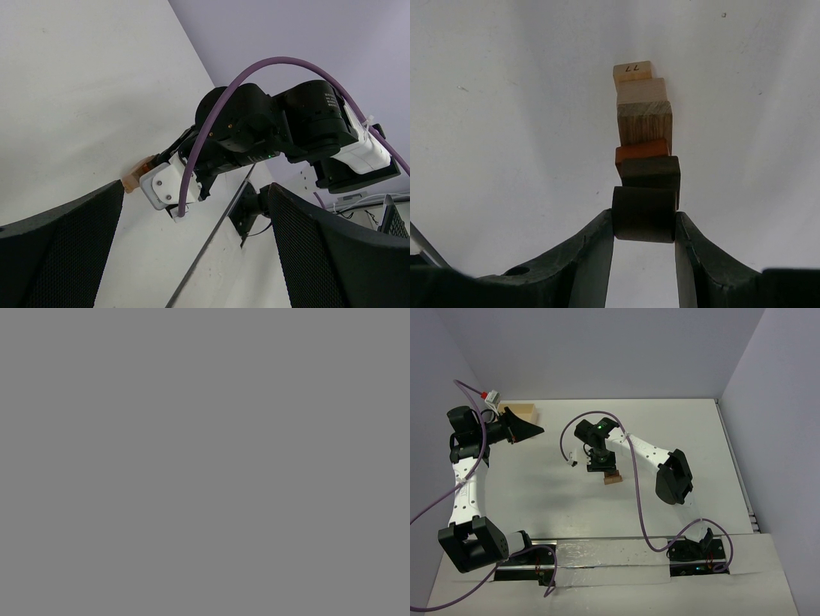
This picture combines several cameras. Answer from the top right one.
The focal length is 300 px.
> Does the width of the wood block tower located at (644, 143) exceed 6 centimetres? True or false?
False.
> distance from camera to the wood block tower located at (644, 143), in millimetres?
Roughly 165 millimetres.
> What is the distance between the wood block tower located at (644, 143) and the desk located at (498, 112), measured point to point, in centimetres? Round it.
It comes to 12 centimetres.
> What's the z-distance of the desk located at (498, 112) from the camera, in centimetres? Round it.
Looks like 22 centimetres.
